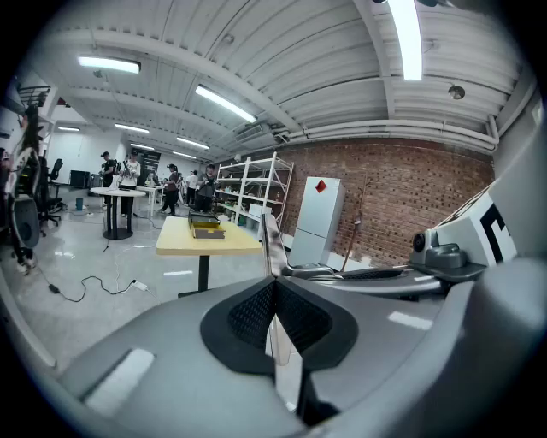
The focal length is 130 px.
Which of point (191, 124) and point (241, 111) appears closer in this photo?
point (241, 111)

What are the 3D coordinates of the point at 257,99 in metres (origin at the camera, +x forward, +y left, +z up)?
(3.834, 0.848, 4.356)

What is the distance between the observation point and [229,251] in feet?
4.586

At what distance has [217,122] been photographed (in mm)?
6262

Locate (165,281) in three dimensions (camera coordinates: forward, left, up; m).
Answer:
(2.275, 2.707, -1.540)

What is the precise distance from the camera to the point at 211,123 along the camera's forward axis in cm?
615.9

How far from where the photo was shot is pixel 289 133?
557.1cm

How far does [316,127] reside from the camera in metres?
5.338

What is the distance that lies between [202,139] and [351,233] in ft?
40.005

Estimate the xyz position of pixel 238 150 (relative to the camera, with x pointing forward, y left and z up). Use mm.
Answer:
(10079, 3531, 5583)

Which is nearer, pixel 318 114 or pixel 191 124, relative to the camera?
pixel 318 114

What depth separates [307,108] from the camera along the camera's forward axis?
4.311m

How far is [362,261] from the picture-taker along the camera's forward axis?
13.192 feet

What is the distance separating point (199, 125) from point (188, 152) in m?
5.689

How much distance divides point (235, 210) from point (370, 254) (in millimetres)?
6854

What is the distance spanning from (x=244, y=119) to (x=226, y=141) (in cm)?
400.7

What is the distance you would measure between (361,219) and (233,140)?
970.4 cm

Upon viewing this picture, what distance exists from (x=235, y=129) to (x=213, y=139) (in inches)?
123.29

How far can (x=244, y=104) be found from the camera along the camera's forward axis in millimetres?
4527

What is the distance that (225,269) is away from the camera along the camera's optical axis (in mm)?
3472

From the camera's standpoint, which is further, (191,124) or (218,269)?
(191,124)

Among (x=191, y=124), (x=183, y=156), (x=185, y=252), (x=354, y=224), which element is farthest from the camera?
(x=183, y=156)

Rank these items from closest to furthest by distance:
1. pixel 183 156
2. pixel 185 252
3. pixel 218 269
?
1. pixel 185 252
2. pixel 218 269
3. pixel 183 156
